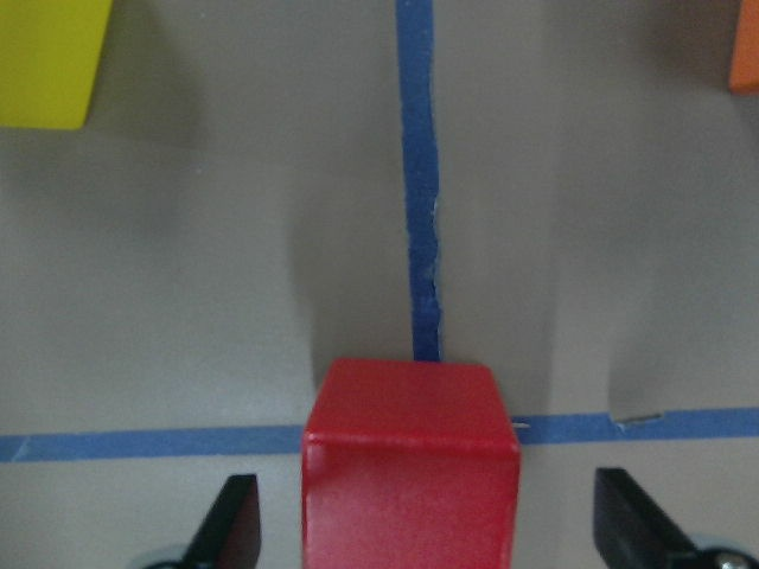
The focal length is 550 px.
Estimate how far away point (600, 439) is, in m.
0.173
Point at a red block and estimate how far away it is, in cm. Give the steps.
Pixel: (412, 447)
Endpoints: (303, 464), (518, 464)
Size in pixels = 518 - 303 = 215 px
True size: about 4.8 cm
Distance from the camera = focal length * true size / size in pixels = 550 * 4.8 / 215 = 12.3 cm
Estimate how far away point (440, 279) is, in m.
0.165
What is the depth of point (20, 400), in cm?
18.5
